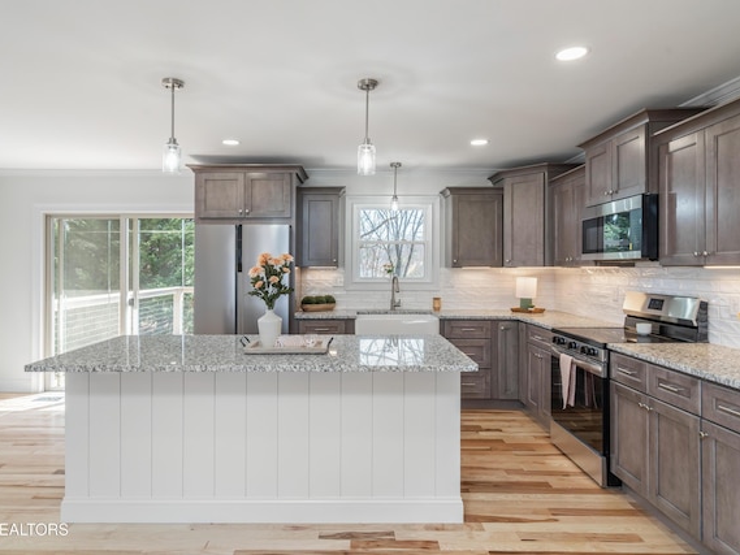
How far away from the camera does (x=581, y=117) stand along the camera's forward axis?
3257 millimetres

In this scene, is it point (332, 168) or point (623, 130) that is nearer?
point (623, 130)

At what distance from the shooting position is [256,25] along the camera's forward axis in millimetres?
2041

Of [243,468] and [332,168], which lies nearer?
[243,468]

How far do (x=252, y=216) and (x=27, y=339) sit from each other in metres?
2.99

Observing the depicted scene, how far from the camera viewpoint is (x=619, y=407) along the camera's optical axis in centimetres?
265

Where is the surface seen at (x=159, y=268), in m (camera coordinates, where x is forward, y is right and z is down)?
(4.99, -2.37, -0.10)

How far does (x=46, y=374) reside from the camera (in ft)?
16.2

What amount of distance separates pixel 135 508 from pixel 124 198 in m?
3.64

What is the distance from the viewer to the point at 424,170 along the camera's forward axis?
16.3 ft

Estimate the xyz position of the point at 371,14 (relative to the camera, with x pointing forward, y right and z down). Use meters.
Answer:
(1.96, 0.01, -1.15)

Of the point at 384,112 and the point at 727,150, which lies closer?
the point at 727,150

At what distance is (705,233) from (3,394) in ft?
21.1

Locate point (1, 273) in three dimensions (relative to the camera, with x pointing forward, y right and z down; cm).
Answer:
(487, -404, -4)

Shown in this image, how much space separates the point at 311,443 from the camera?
7.77 feet

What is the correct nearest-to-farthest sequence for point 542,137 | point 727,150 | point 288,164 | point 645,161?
point 727,150 → point 645,161 → point 542,137 → point 288,164

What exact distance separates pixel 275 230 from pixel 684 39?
3.28 m

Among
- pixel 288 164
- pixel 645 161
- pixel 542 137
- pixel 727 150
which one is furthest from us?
pixel 288 164

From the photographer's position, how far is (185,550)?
214 centimetres

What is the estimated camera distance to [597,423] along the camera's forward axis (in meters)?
2.84

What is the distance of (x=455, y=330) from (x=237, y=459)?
8.44ft

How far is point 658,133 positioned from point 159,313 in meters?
4.91

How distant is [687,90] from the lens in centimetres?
273
